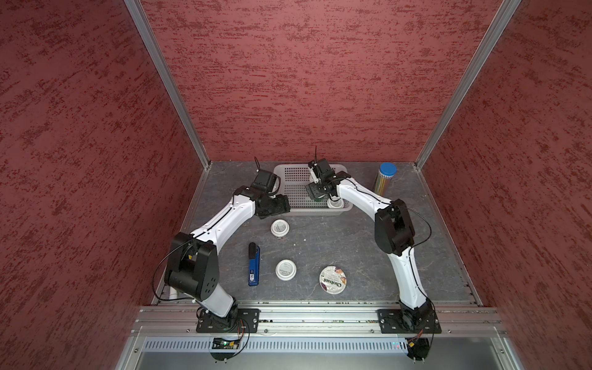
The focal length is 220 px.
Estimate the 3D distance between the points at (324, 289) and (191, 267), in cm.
46.9
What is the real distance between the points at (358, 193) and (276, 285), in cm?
46.9
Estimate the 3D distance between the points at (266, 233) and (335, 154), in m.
0.57
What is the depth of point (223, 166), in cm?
121.4
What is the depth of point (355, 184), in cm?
69.7
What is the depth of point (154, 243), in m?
0.84
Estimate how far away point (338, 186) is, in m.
0.71
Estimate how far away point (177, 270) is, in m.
0.46
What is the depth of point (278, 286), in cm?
82.9
